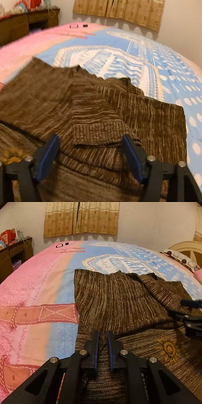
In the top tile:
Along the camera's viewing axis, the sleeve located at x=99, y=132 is 13.8 centimeters out.
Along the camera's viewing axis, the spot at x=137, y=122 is 16.9 centimeters out.
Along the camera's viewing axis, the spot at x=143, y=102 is 19.1 centimeters out.
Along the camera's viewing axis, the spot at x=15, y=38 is 104.6 centimeters out.
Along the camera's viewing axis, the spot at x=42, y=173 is 5.7 centimeters out.
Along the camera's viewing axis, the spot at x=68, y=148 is 12.0 centimeters out.
